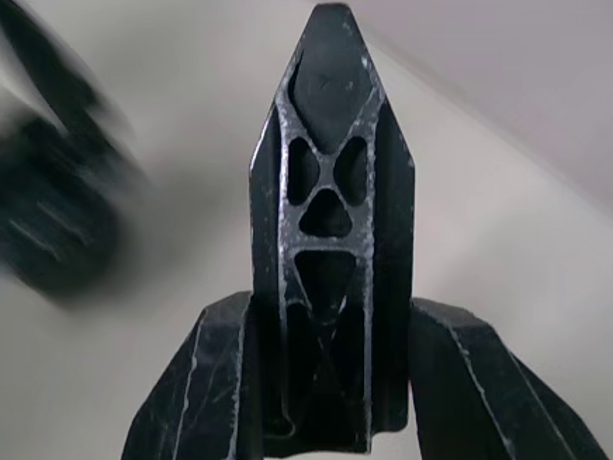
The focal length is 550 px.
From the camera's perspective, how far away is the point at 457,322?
0.08m

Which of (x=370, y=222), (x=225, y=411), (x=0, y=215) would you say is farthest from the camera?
(x=0, y=215)

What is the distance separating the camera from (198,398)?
0.07m

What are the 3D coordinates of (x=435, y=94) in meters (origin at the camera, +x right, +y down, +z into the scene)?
(0.061, -0.064, 0.264)

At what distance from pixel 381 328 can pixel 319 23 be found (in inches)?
1.92

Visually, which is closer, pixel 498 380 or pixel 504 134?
pixel 498 380

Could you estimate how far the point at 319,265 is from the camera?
0.278 ft

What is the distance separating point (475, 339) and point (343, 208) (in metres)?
0.03

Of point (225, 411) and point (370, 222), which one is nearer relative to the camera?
point (225, 411)

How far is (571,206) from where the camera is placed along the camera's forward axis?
9.46 inches

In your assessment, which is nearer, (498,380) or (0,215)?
(498,380)

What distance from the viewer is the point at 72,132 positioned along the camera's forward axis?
0.18 meters

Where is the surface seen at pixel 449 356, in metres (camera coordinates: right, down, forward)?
(0.019, 0.017, 0.074)

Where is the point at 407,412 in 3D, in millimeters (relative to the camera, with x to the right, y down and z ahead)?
(17, 30, 90)

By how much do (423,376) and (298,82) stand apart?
0.05 m

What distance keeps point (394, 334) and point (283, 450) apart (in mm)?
26

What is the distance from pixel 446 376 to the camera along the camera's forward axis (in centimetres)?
7.4

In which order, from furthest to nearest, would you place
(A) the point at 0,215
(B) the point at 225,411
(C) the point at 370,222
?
(A) the point at 0,215 → (C) the point at 370,222 → (B) the point at 225,411

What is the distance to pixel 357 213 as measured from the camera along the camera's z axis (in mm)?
84

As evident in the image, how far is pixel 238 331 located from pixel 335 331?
1.7 centimetres

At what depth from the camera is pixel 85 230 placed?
0.19m

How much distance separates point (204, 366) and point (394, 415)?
37mm

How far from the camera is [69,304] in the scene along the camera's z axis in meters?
0.21
